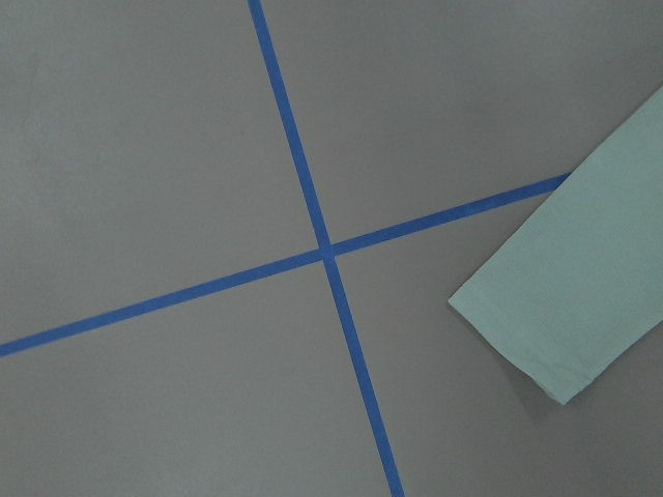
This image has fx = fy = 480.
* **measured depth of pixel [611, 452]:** 37.6 centimetres.
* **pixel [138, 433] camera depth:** 39.6 centimetres.
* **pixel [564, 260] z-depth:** 38.1 centimetres.
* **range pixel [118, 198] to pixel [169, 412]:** 18.2 centimetres.
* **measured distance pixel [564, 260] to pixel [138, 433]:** 37.2 centimetres.
